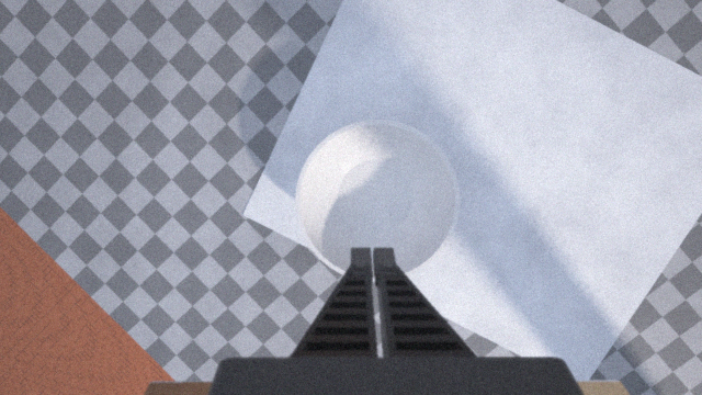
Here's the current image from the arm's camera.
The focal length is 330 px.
the bowl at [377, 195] distance along gripper axis (mm) ... 100
the bowl L/R of the jaws ... right
pixel [256, 106] left-right offset from the jaws (mm) ... left: 83
pixel [256, 106] ahead of fingertips along the gripper's axis (mm) ... 138
pixel [320, 155] forward separation from the fingertips along the approach axis (mm) ... 91
pixel [80, 170] offset from the jaw tips along pointing direction (mm) ... 124
pixel [80, 170] L-R distance from jaws (mm) ... left: 229
